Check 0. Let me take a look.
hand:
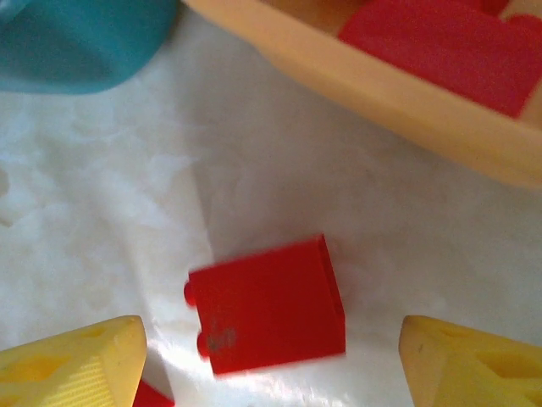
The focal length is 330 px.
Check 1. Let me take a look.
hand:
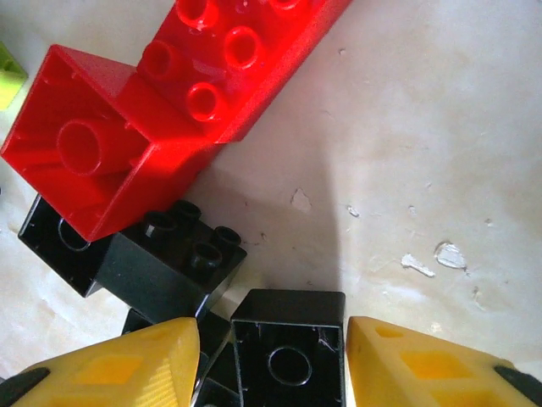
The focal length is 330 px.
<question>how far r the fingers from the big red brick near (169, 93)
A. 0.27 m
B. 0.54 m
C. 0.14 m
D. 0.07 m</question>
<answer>D. 0.07 m</answer>
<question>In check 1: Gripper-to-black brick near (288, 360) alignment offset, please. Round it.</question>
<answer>right by 0.00 m, then down by 0.01 m</answer>
